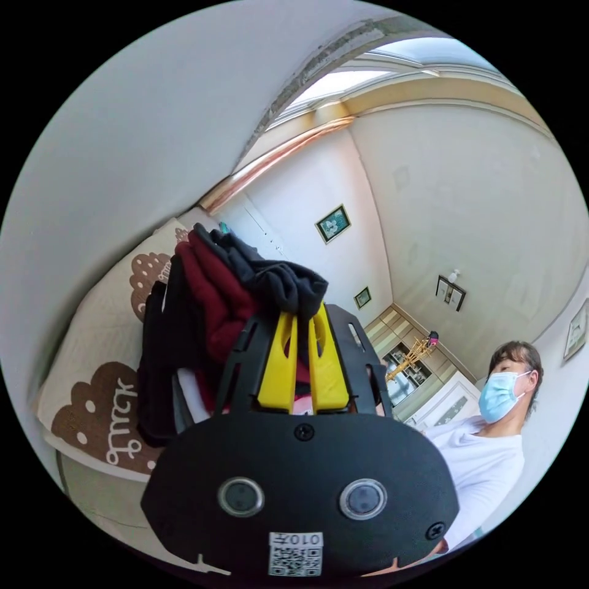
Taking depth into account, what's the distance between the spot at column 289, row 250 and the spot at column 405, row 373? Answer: 17.0 ft.
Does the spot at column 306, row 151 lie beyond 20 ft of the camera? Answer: No.
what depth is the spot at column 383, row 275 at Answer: 16.1 ft.
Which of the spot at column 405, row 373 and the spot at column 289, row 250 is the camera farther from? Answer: The spot at column 405, row 373.
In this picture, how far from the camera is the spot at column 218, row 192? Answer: 6.1 ft.
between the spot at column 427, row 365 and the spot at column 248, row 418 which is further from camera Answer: The spot at column 427, row 365.
